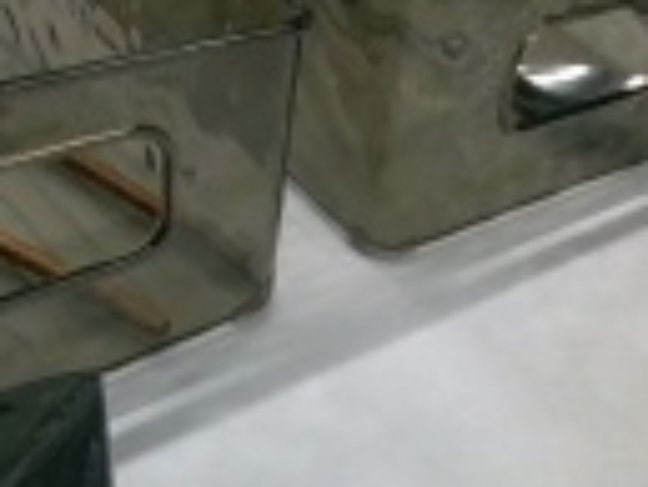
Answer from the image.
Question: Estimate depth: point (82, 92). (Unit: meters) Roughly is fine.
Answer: 0.20 meters

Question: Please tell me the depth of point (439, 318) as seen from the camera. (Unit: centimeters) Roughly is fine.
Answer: 27 centimeters

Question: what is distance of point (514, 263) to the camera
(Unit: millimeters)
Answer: 295 millimeters

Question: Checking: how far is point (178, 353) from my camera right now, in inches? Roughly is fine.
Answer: 10 inches

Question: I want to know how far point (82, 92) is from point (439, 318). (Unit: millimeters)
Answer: 112 millimeters

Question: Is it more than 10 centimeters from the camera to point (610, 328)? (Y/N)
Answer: Y

